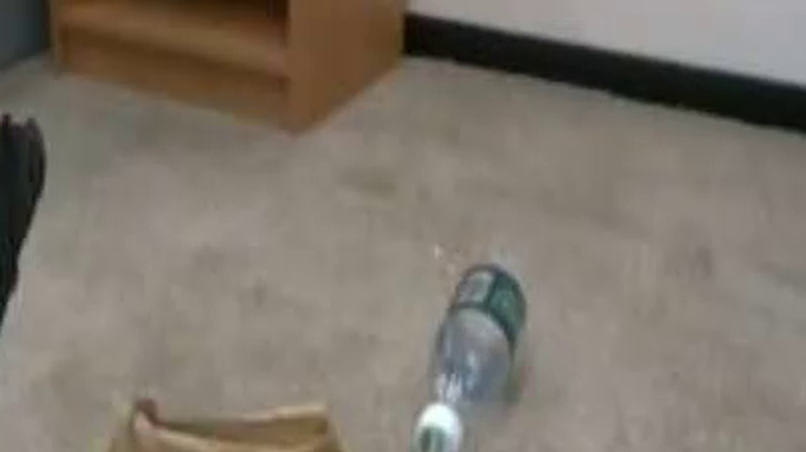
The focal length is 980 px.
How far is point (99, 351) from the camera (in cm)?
81.0
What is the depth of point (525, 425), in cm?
74.5
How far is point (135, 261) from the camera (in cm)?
93.6
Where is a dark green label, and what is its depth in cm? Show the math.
Position in the image: (491, 291)
Edge pixels: (463, 280), (524, 317)
Apparent span = √((524 − 463)² + (317 − 280)²) = 71 px
True span ≈ 5.4 cm
Depth = focal length × true span / apparent span = 980 × 5.4 / 71 = 74.5 cm
